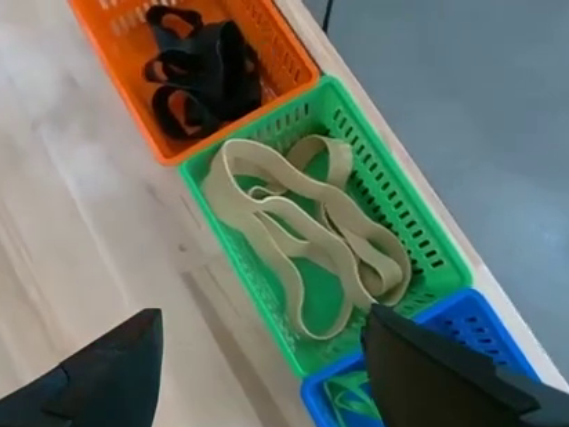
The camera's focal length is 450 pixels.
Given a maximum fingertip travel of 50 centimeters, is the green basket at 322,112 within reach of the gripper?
yep
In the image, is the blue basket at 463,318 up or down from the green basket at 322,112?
down
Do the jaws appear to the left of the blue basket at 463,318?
yep
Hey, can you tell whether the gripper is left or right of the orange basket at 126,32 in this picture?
right
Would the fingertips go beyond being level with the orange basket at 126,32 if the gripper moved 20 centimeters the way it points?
nope
